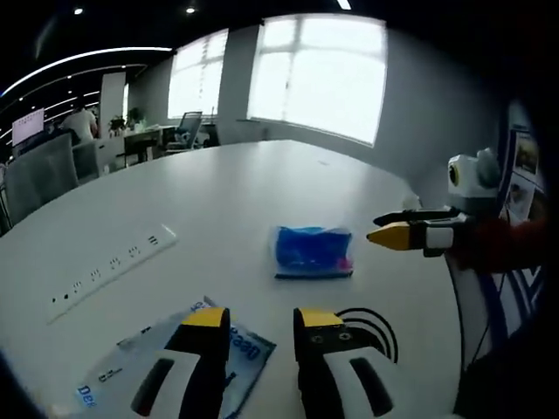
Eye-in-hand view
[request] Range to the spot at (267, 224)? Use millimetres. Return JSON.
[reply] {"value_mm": 376}
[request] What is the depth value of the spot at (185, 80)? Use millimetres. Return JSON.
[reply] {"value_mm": 2702}
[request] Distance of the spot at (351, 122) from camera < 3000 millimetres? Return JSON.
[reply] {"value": true}
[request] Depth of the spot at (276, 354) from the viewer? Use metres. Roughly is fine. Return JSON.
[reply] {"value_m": 0.17}
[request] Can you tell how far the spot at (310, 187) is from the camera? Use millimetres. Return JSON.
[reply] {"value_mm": 574}
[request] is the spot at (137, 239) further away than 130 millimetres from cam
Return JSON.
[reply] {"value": true}
